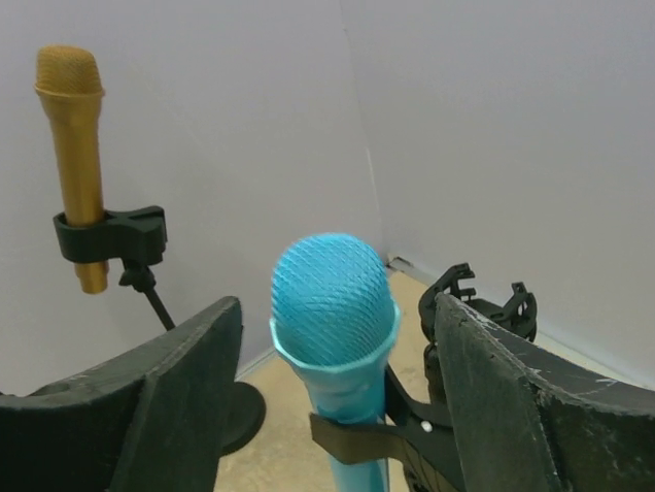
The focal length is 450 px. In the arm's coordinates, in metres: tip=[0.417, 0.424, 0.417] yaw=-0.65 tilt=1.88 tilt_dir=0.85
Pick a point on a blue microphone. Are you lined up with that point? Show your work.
Blue microphone: at (334, 324)
Where the gripper would land if lowered vertically: (340, 347)
Gap right in the picture ≈ 0.000 m
Gap up in the picture ≈ 0.005 m
Picture right, in the arm's axes = (cos(yaw), sin(yaw)) = (cos(-0.65), sin(-0.65)) = (0.796, -0.605)
Picture up, in the arm's axes = (-sin(yaw), cos(yaw)) = (0.605, 0.796)
Move = gap right × picture right + gap up × picture up = 0.000 × (0.796, -0.605) + 0.005 × (0.605, 0.796) = (0.003, 0.004) m
New position = tip + move = (0.417, 0.424) + (0.003, 0.004) = (0.420, 0.428) m
Length of the move = √(0.003² + 0.004²) = 0.005 m
Lined up (within 0.02 m)? 0.005 < 0.02, so yes
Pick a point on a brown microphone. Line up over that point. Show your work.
Brown microphone: at (70, 90)
Where the gripper would land if lowered vertically: (340, 347)
Gap right in the picture ≈ -0.195 m
Gap up in the picture ≈ 0.246 m
Picture right, in the arm's axes = (cos(yaw), sin(yaw)) = (cos(-0.65), sin(-0.65)) = (0.796, -0.605)
Picture up, in the arm's axes = (-sin(yaw), cos(yaw)) = (0.605, 0.796)
Move = gap right × picture right + gap up × picture up = -0.195 × (0.796, -0.605) + 0.246 × (0.605, 0.796) = (-0.006, 0.314) m
New position = tip + move = (0.417, 0.424) + (-0.006, 0.314) = (0.411, 0.738) m
Length of the move = √((-0.006)² + 0.314²) = 0.314 m
Already lined up (within 0.02 m)? 0.314 ≥ 0.02, so no
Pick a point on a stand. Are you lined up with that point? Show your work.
Stand: at (128, 238)
Where the gripper would land if lowered vertically: (340, 347)
Gap right in the picture ≈ -0.216 m
Gap up in the picture ≈ 0.261 m
Picture right, in the arm's axes = (cos(yaw), sin(yaw)) = (cos(-0.65), sin(-0.65)) = (0.796, -0.605)
Picture up, in the arm's axes = (-sin(yaw), cos(yaw)) = (0.605, 0.796)
Move = gap right × picture right + gap up × picture up = -0.216 × (0.796, -0.605) + 0.261 × (0.605, 0.796) = (-0.014, 0.338) m
New position = tip + move = (0.417, 0.424) + (-0.014, 0.338) = (0.403, 0.762) m
Length of the move = √((-0.014)² + 0.338²) = 0.338 m
Lined up (within 0.02 m)? 0.338 ≥ 0.02, so no
